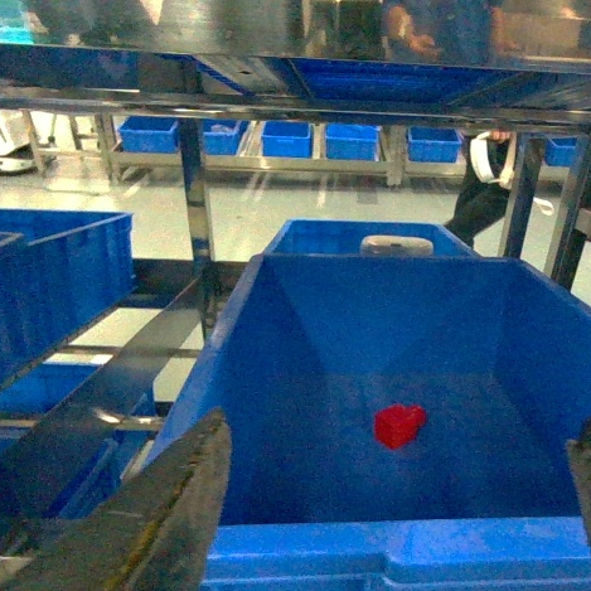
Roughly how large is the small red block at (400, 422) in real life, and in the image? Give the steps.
Physical span ≈ 4.8 cm
Edges: (400, 403), (400, 446)
Span in pixels = 446 - 403 = 43 px
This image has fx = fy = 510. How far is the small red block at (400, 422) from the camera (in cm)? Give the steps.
Depth = focal length × physical span / span in pixels = 510 × 4.8 / 43 = 56.9 cm
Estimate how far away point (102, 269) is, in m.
0.95
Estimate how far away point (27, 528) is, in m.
0.44
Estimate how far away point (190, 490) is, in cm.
7.9
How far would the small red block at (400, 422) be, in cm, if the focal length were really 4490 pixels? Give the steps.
Depth = focal length × physical span / span in pixels = 4490 × 4.8 / 43 = 501.2 cm
